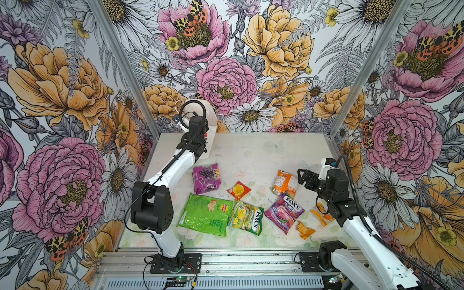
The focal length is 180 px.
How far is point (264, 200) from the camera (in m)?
0.927
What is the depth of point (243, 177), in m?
1.022
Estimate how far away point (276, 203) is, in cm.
89.6
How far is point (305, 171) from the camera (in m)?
0.729
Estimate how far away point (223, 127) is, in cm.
123.5
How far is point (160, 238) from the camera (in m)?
0.535
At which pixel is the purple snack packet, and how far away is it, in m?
(207, 179), 0.941 m
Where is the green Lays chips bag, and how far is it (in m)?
(210, 215), 0.880 m
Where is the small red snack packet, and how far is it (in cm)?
(239, 191), 94.4 cm
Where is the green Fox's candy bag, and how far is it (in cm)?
(244, 216), 85.0 cm
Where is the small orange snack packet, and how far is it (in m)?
(305, 232), 0.827 m
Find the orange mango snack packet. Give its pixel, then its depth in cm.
(284, 181), 96.1 cm
